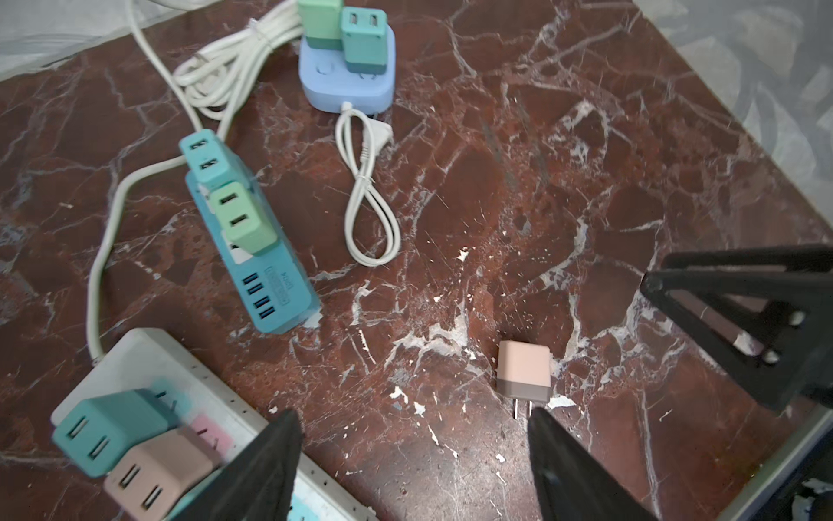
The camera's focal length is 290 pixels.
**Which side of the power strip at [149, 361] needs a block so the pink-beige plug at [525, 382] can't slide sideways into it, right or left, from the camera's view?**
right

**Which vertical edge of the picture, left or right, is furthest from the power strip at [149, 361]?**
right

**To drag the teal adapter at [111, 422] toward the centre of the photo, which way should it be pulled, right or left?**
right

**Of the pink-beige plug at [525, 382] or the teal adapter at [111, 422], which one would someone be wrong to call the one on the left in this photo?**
the pink-beige plug

